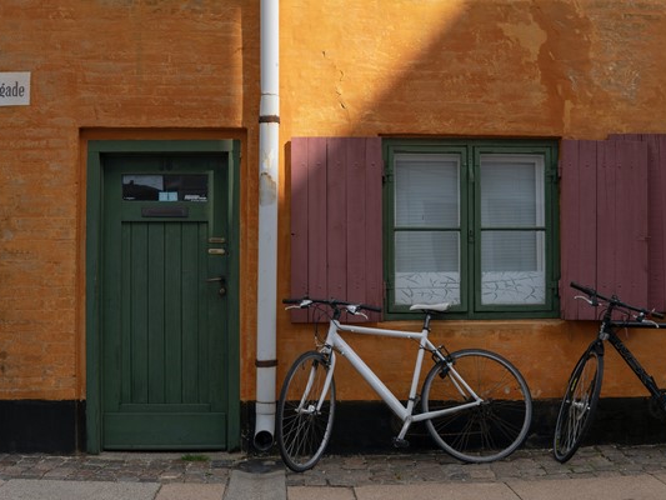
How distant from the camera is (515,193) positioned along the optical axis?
20.0 feet

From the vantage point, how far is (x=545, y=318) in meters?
6.02

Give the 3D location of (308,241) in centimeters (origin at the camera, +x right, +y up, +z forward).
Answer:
(-18, 6, 575)

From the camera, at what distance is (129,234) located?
19.5ft

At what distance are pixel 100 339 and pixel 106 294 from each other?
1.09 feet

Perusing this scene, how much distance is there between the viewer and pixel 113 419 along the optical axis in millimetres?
5893

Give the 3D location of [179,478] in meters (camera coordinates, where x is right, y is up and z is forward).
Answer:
(-1.02, -1.52, 5.31)

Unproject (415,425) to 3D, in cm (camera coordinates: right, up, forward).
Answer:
(60, -128, 582)

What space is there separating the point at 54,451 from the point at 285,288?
204 cm

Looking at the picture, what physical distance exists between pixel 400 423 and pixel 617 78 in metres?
3.05

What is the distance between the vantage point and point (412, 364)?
19.1 ft

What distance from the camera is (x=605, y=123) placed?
6.00m

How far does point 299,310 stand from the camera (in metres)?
5.72

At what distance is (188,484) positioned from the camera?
517 cm

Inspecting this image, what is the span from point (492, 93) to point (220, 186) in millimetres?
2141

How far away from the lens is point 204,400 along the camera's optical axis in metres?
5.92

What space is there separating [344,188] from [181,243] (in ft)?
4.20

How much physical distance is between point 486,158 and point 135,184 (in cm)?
266
